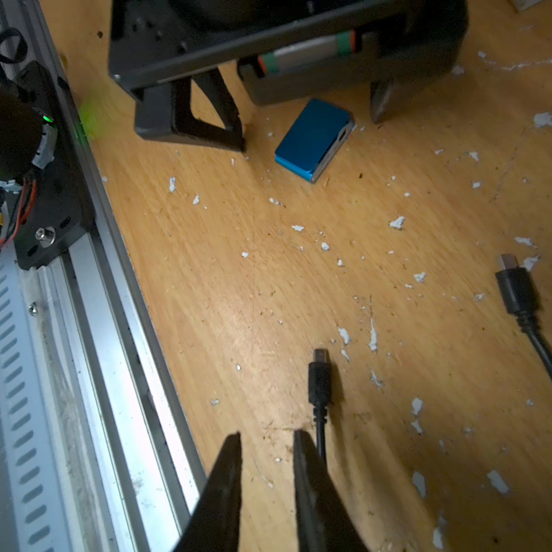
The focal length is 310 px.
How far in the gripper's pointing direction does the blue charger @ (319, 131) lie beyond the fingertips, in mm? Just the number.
135

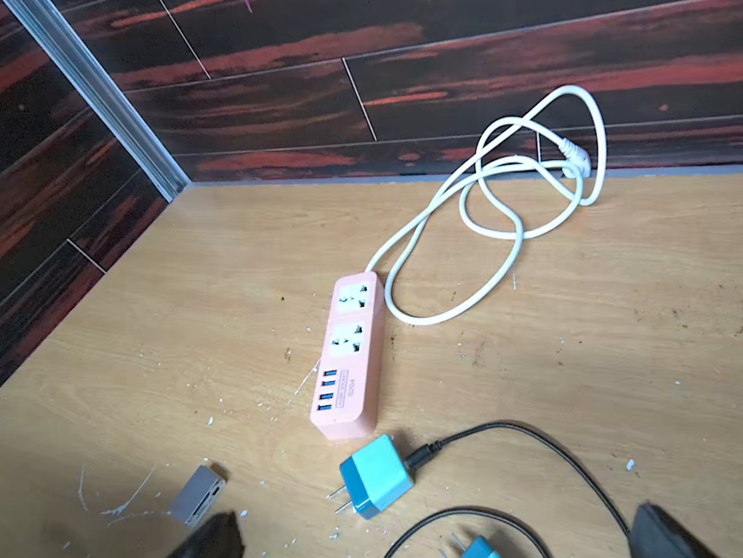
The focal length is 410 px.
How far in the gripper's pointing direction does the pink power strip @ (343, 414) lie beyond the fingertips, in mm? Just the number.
204

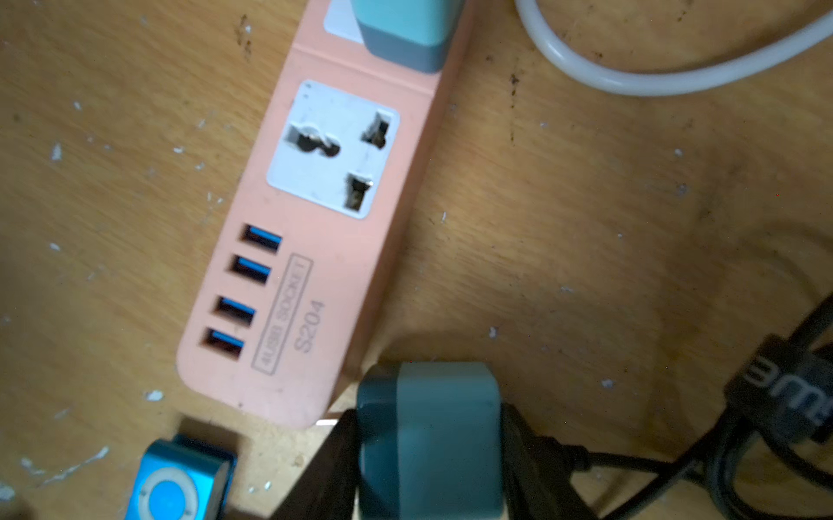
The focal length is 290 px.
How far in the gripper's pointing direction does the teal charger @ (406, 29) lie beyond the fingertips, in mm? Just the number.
31

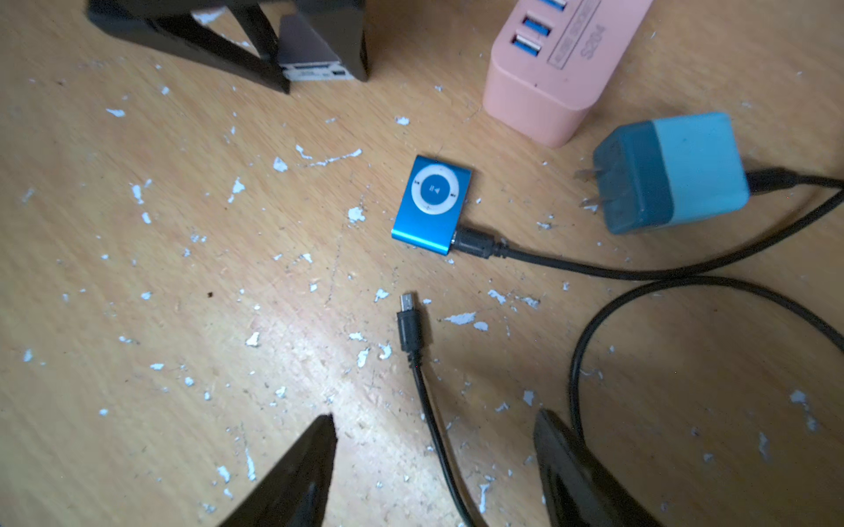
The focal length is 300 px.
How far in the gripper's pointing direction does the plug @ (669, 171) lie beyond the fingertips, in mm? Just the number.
58

